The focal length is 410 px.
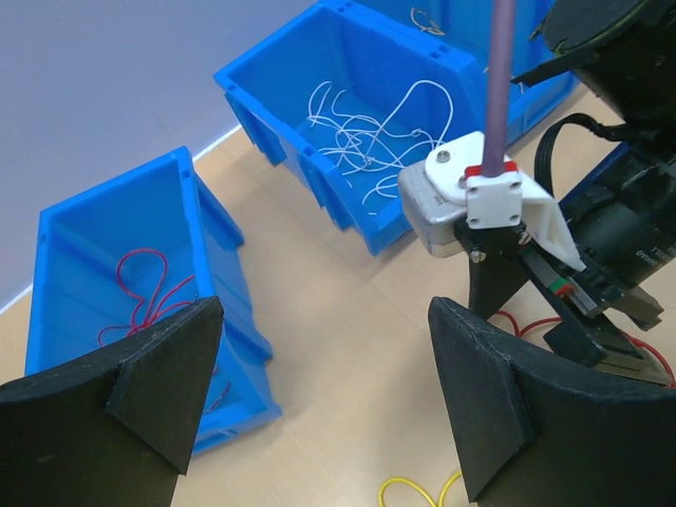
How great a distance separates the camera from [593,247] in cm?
19.2

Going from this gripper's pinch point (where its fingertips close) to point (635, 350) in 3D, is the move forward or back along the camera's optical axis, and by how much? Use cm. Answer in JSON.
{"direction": "forward", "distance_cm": 3.6}

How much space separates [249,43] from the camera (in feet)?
1.622

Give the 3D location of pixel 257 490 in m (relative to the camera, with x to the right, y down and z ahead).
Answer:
(-0.066, 0.182, 0.322)

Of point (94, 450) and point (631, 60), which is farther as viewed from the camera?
point (631, 60)

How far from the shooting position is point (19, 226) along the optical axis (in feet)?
1.471

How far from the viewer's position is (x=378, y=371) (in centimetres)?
34.5

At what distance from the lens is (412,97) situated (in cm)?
41.4

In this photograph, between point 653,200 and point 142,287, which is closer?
point 653,200

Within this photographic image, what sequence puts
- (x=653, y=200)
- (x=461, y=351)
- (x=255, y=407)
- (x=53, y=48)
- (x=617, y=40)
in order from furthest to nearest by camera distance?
(x=53, y=48), (x=255, y=407), (x=653, y=200), (x=617, y=40), (x=461, y=351)

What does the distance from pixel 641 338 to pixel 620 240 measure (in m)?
0.172

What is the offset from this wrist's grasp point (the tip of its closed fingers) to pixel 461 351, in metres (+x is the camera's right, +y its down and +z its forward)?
(0.040, 0.010, -0.032)

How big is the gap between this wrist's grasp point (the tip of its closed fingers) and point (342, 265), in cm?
25.3

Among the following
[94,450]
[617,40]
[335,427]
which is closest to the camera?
[94,450]

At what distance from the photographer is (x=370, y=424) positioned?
0.326 metres

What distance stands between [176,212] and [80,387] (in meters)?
0.367

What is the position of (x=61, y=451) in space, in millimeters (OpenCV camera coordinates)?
(-46, 31, 67)

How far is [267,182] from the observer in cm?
48.0

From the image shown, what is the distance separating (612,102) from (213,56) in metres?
0.438

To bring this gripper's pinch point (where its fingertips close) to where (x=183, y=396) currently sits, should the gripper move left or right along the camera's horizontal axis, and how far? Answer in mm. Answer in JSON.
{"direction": "left", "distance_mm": 39}

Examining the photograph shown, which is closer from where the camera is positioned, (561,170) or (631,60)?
(631,60)

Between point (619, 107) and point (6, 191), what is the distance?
1.719 ft

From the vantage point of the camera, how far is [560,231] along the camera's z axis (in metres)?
0.175

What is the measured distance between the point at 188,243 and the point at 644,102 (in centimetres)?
41.0

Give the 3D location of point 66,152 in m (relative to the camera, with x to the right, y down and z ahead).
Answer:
(-0.293, -0.114, 0.436)

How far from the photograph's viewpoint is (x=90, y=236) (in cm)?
40.1

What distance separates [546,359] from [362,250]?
1.049ft
